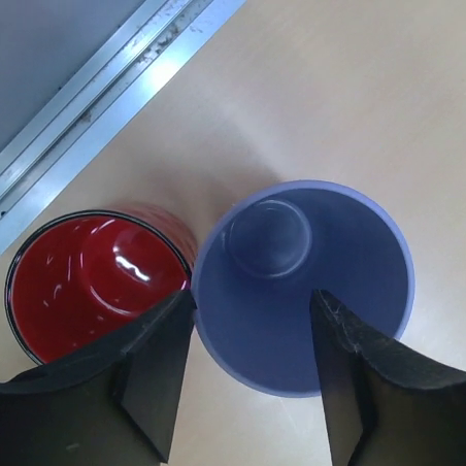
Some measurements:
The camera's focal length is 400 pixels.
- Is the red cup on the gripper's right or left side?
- left
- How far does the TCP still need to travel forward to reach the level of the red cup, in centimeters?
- 7.9 cm
